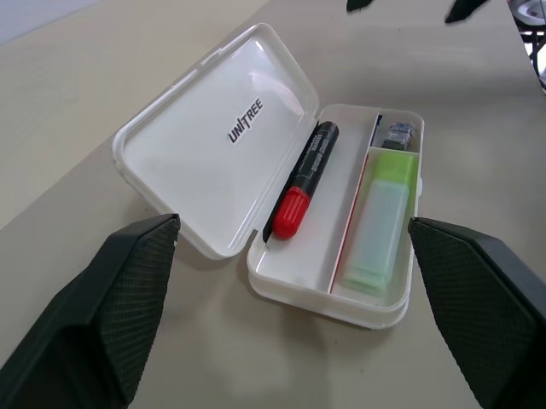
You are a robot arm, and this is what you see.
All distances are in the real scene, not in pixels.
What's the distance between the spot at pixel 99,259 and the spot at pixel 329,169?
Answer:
about 203 millimetres
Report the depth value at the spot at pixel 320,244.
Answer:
about 202 millimetres
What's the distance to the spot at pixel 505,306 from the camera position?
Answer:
about 62 millimetres
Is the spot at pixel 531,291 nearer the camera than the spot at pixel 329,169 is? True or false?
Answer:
true
